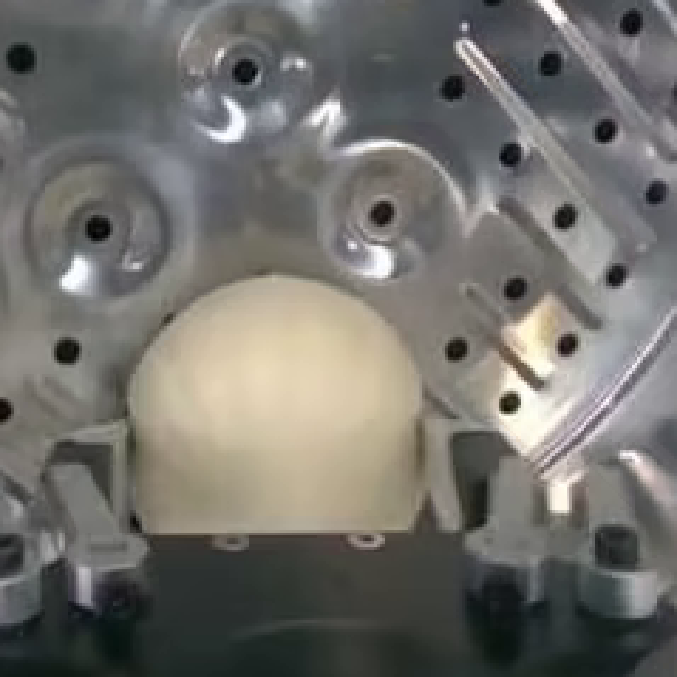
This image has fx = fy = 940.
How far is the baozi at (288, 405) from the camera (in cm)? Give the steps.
Real size ≈ 7.5 cm
Edges: (128, 405), (423, 405)
Apparent size = 423 - 128 = 295 px
Depth = focal length × real size / apparent size = 940 × 7.5 / 295 = 23.9 cm
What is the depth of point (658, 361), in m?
0.262
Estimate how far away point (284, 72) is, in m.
0.229
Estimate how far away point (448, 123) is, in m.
0.238
